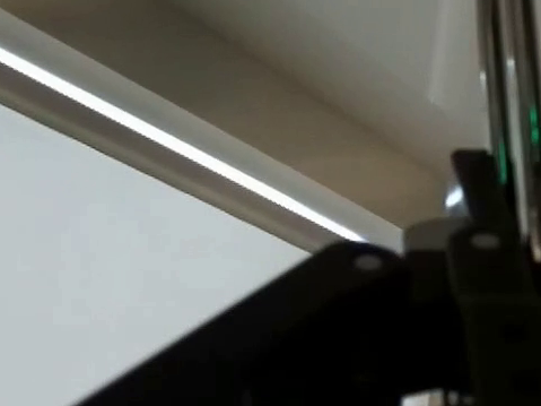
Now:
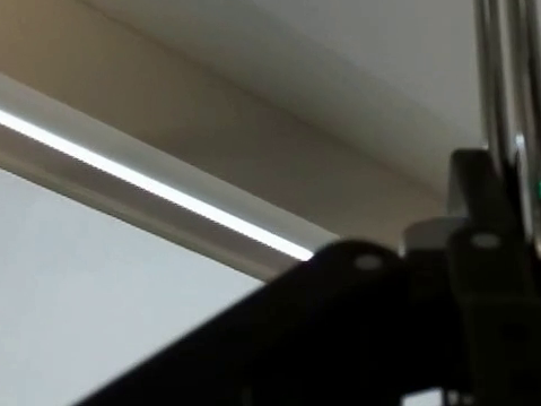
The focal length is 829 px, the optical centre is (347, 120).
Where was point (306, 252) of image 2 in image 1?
[176, 140]
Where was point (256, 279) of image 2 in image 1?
[125, 165]
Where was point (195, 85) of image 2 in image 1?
out of view
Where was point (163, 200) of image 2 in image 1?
[29, 79]
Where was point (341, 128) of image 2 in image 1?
[217, 17]
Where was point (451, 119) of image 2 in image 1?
[325, 12]
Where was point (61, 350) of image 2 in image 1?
out of view
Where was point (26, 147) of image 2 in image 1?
out of view
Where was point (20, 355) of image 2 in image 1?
out of view
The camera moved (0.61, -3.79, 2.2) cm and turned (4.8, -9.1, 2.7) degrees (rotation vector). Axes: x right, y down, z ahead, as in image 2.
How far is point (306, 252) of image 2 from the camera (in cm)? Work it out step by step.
Match in image 1: (176, 140)
Lens distortion: small
With the camera's turn undone = (176, 140) rotated by (-4.8, 9.1, -2.7) degrees = (312, 214)
Disparity in y = 214 − 252 = -38 px
Pixels from centre = 214 − 120 = 94 px
Depth = (focal length × move down − pixels from centre × move ahead) / disparity = (829 × (-3.79) − 94 × 2.2) / (-38) = (-3141.91 − 206.8) / (-38) = -3348.71 / (-38) = 88.1 cm
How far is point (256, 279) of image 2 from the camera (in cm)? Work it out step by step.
Match in image 1: (125, 165)
Lens distortion: small
With the camera's turn undone = (125, 165) rotated by (-4.8, 9.1, -2.7) degrees = (264, 240)
Disparity in y = 240 − 279 = -39 px
Pixels from centre = 240 − 120 = 120 px
Depth = (focal length × move down − pixels from centre × move ahead) / disparity = (829 × (-3.79) − 120 × 2.2) / (-39) = (-3141.91 − 264) / (-39) = -3405.91 / (-39) = 87.3 cm
